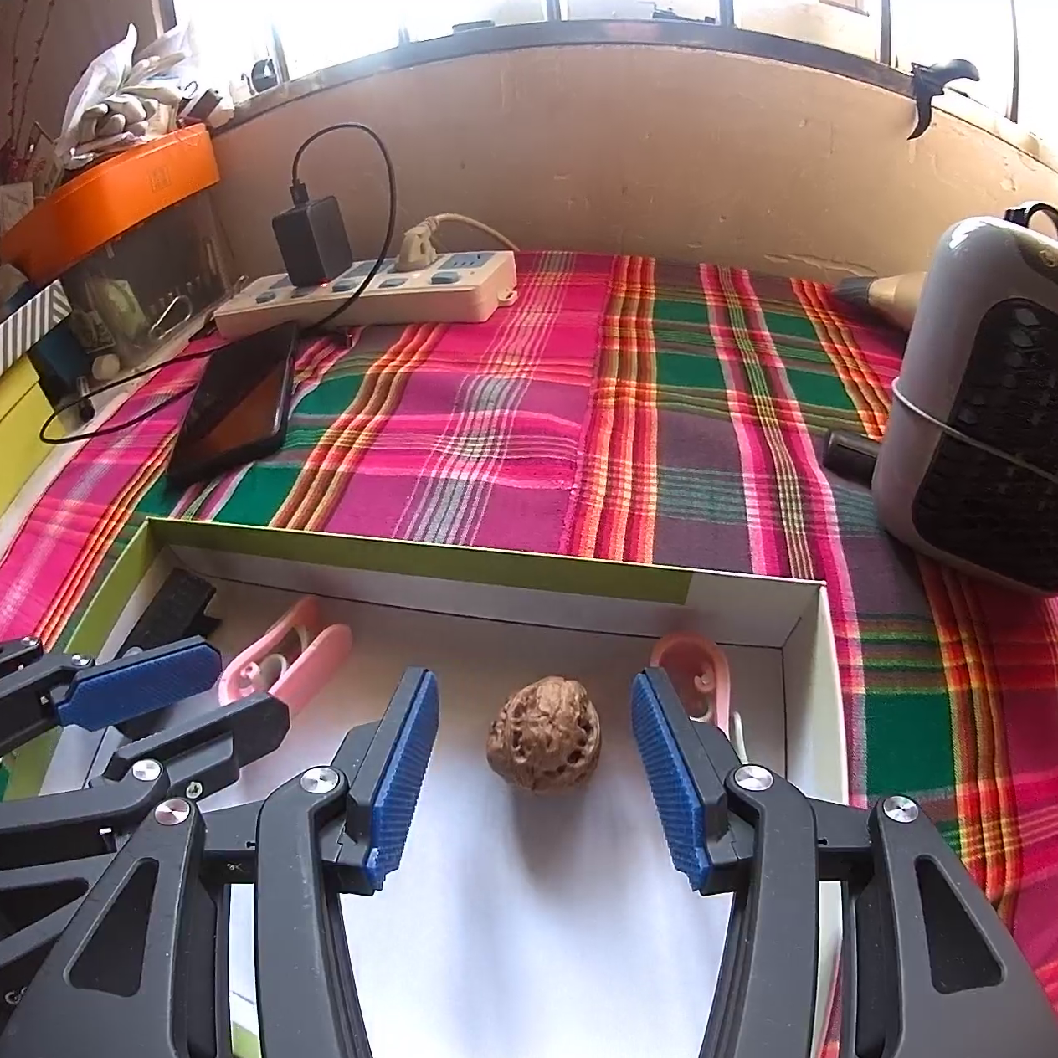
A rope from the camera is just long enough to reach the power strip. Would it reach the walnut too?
yes
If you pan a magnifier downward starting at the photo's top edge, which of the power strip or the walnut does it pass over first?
the power strip
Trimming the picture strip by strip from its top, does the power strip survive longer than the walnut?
no
